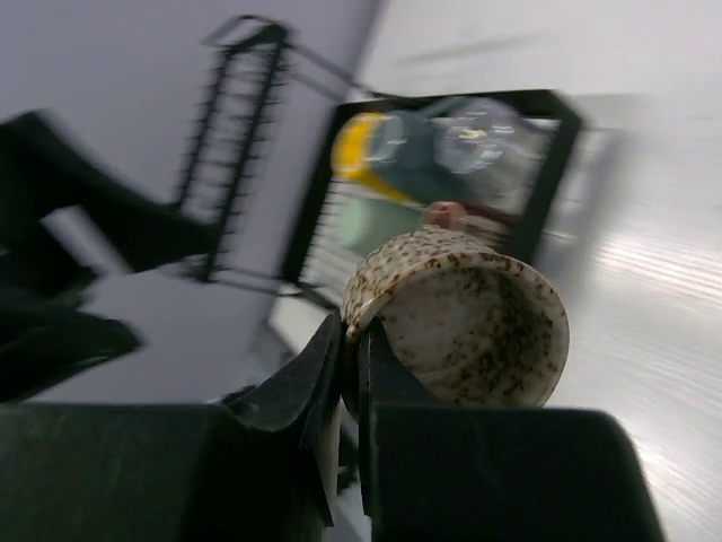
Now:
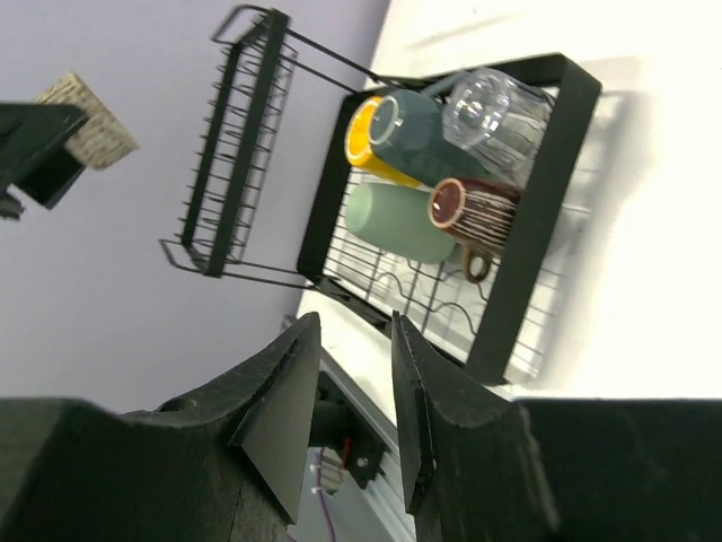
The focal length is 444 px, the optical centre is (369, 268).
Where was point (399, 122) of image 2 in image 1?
[395, 143]
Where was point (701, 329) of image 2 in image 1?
[672, 358]
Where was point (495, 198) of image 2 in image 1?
[486, 222]
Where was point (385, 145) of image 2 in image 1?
[379, 163]
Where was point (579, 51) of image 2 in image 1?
[568, 84]
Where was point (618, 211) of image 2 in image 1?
[599, 241]
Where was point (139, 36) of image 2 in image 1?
[130, 32]
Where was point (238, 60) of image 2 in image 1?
[233, 66]
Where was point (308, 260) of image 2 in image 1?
[291, 267]
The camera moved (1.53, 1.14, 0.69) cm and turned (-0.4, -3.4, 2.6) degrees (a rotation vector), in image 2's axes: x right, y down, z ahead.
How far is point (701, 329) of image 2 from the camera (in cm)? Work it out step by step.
Same point in image 1: (672, 358)
Lens distortion: small
Without the rotation = (672, 358) rotated by (0.4, 3.4, -2.6) degrees = (716, 344)
Parallax in x = 716 − 701 = 15 px
Pixels from centre = 716 − 369 = 347 px
Depth = (focal length × move right − pixels from centre × move ahead) / parallax = (444 × 1.53 − 347 × 0.69) / 15 = (679.32 − 239.43) / 15 = 439.89 / 15 = 29.3 cm
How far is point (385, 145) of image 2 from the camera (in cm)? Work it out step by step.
Same point in image 1: (379, 163)
Lens distortion: small
Without the rotation = (379, 163) rotated by (0.4, 3.4, -2.6) degrees = (401, 158)
Parallax in x = 401 − 385 = 16 px
Pixels from centre = 401 − 369 = 32 px
Depth = (focal length × move right − pixels from centre × move ahead) / parallax = (444 × 1.53 − 32 × 0.69) / 16 = (679.32 − 22.08) / 16 = 657.24 / 16 = 41.1 cm
